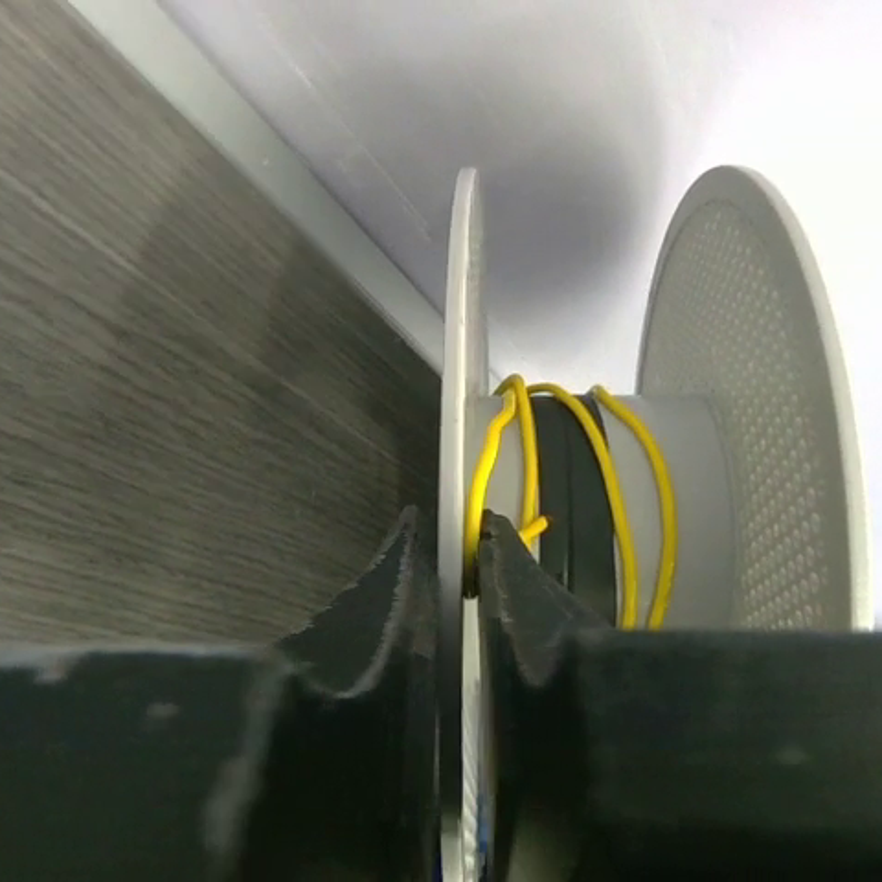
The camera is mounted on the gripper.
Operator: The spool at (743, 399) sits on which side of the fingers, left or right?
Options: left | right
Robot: right
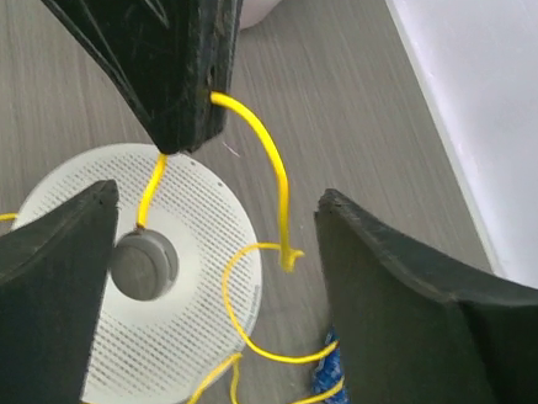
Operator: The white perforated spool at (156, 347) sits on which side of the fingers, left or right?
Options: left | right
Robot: left
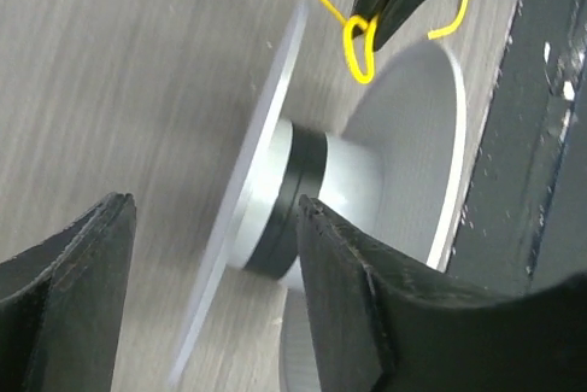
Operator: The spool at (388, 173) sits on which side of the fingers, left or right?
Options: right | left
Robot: right
